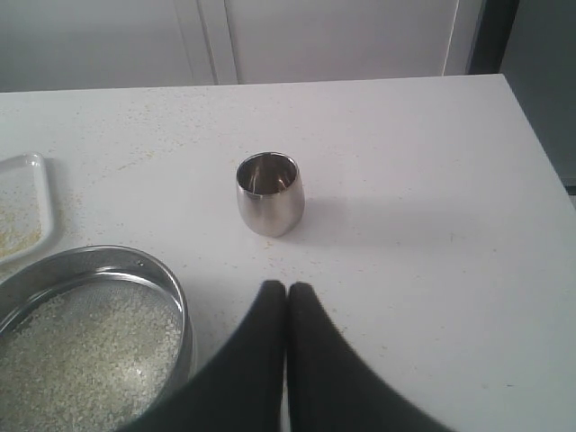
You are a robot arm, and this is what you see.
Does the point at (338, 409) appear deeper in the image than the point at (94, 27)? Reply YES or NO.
NO
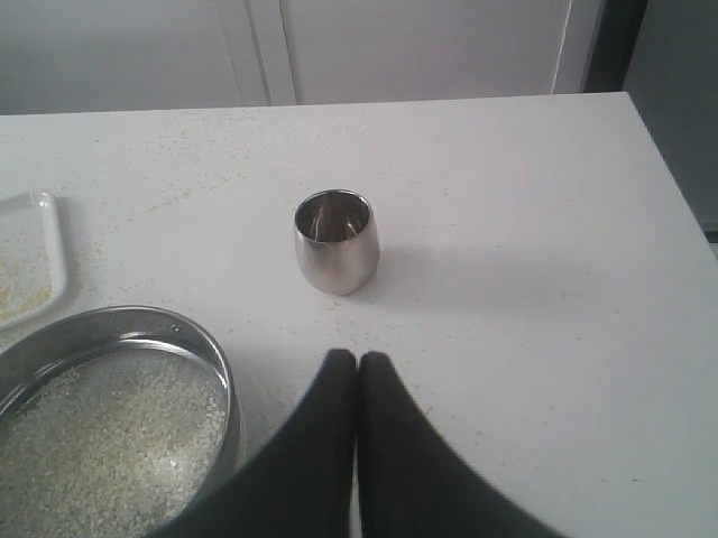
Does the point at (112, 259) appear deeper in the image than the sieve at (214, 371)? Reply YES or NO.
YES
